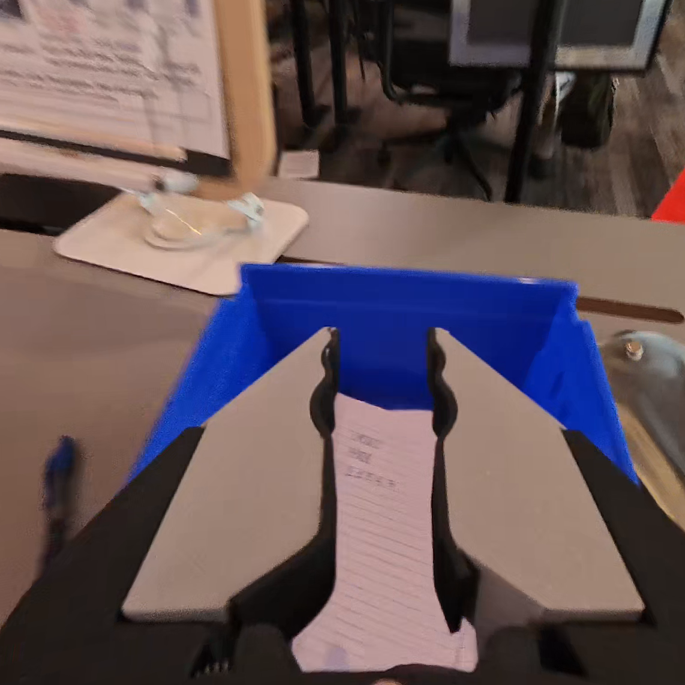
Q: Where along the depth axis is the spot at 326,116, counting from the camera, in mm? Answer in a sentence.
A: The spot at 326,116 has a depth from the camera of 2781 millimeters.
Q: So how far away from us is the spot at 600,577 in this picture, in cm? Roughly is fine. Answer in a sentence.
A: The camera sees the spot at 600,577 at a depth of 6 centimeters.
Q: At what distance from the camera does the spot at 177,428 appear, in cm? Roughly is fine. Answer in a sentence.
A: The depth of the spot at 177,428 is 24 centimeters.
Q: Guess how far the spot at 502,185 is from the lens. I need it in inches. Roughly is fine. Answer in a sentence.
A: Seen from the camera, the spot at 502,185 lies at a depth of 82 inches.
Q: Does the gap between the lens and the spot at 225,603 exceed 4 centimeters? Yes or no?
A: yes
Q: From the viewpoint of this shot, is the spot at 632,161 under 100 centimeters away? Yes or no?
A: no
